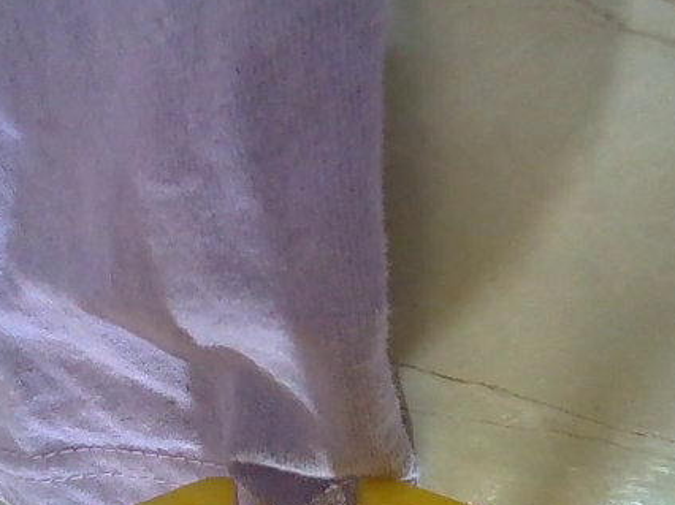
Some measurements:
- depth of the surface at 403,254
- 0.071 metres or so.
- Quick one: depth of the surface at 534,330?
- Around 0.071 metres.
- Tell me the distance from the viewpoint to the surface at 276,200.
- About 0.068 metres from the camera.
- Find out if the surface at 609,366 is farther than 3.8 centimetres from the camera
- yes
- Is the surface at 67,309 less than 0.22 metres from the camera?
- yes
